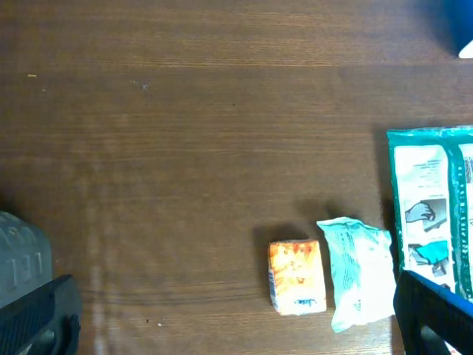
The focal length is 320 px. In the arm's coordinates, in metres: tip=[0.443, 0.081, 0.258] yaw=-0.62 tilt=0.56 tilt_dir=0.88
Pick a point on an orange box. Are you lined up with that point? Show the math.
Orange box: at (296, 271)
Where the gripper would land: (227, 231)
Gap right in the image ≈ 0.072 m
Gap up in the image ≈ -0.039 m
Image right, in the arm's axes = (cos(yaw), sin(yaw)) = (cos(-0.62), sin(-0.62)) = (0.814, -0.581)
Image up, in the arm's axes = (-sin(yaw), cos(yaw)) = (0.581, 0.814)
Move = gap right × image right + gap up × image up = 0.072 × (0.814, -0.581) + (-0.039) × (0.581, 0.814) = (0.036, -0.074) m
New position = tip + move = (0.443, 0.081) + (0.036, -0.074) = (0.479, 0.007) m
Length of the move = √(0.036² + (-0.074)²) = 0.082 m
Lined up (within 0.02 m)? 0.082 ≥ 0.02, so no
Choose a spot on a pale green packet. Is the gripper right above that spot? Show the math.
Pale green packet: at (445, 158)
Where the gripper would land: (227, 231)
Gap right in the image ≈ 0.247 m
Gap up in the image ≈ 0.086 m
Image right, in the arm's axes = (cos(yaw), sin(yaw)) = (cos(-0.62), sin(-0.62)) = (0.814, -0.581)
Image up, in the arm's axes = (-sin(yaw), cos(yaw)) = (0.581, 0.814)
Move = gap right × image right + gap up × image up = 0.247 × (0.814, -0.581) + 0.086 × (0.581, 0.814) = (0.251, -0.074) m
New position = tip + move = (0.443, 0.081) + (0.251, -0.074) = (0.694, 0.007) m
Length of the move = √(0.251² + (-0.074)²) = 0.262 m
Lined up (within 0.02 m)? 0.262 ≥ 0.02, so no
